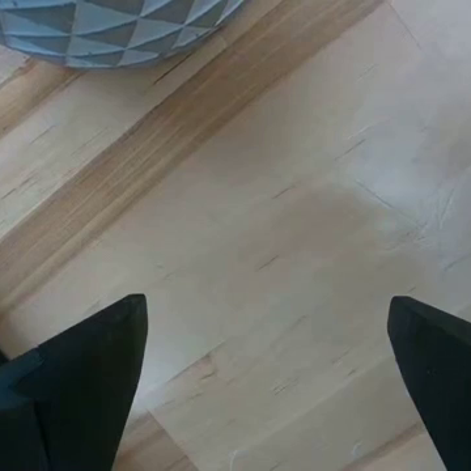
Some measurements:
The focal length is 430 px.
What forward advance puts the fingertips level with the white faceted pot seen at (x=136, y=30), in millimetres? Format: JSON
=> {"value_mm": 30}
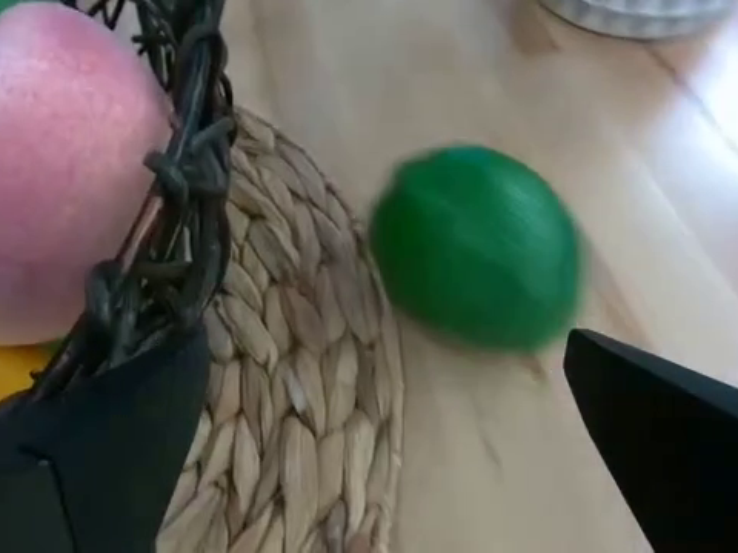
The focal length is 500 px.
What forward advance puts the fingertips level with the lime seen at (x=472, y=231), in millimetres? Format: JSON
=> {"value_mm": 69}
